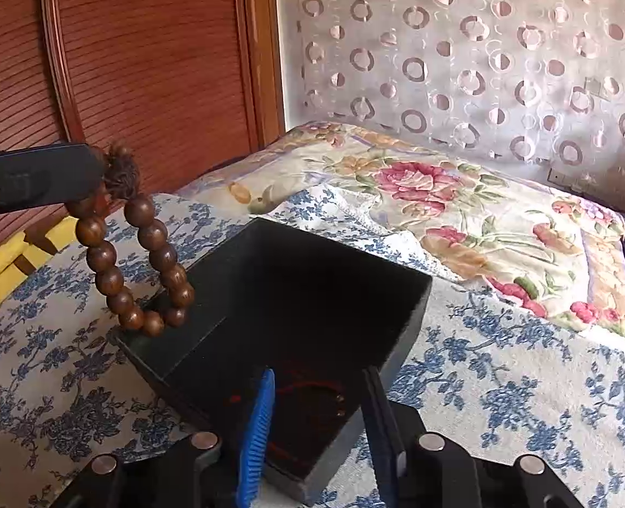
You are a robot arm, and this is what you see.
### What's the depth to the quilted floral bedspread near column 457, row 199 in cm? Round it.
95 centimetres.

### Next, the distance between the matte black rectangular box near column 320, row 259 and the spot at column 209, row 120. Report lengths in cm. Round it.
107 centimetres.

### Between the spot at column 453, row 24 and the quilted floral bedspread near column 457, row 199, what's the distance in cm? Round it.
122 centimetres.

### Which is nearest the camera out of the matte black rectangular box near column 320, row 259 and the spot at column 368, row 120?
The matte black rectangular box near column 320, row 259.

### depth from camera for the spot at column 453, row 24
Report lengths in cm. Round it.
139 centimetres.

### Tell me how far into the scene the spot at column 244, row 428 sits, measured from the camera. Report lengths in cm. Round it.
8 centimetres.

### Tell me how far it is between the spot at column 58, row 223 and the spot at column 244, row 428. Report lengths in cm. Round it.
69 centimetres.

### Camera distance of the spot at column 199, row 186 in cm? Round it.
89 centimetres.

